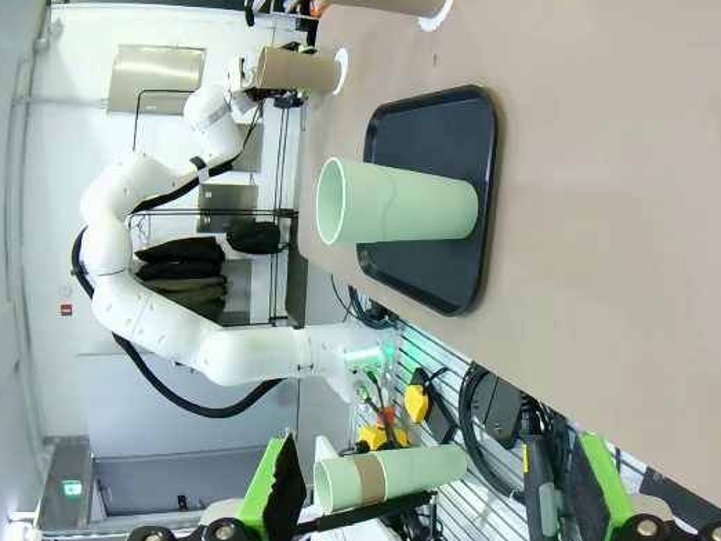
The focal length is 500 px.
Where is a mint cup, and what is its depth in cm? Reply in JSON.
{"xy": [370, 203], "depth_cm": 45.9}
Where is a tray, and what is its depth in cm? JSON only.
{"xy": [441, 134], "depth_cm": 59.2}
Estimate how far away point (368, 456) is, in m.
0.765
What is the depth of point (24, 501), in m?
2.955
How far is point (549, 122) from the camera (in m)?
0.433
